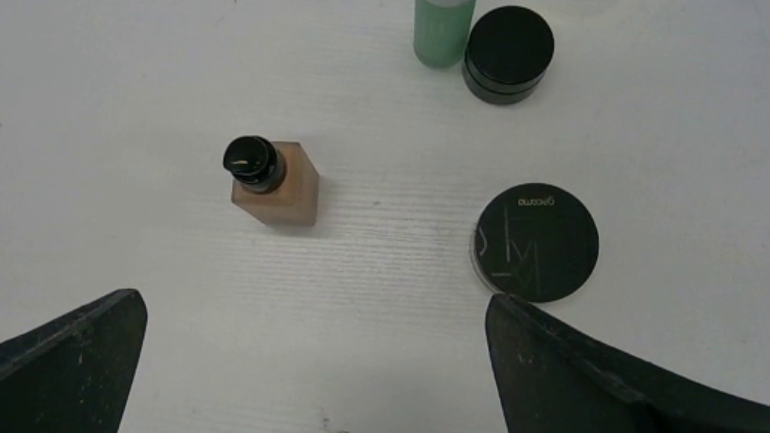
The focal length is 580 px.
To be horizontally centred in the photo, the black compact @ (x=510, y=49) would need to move left.
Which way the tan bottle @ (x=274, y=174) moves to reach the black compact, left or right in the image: right.
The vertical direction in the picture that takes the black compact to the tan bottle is down.
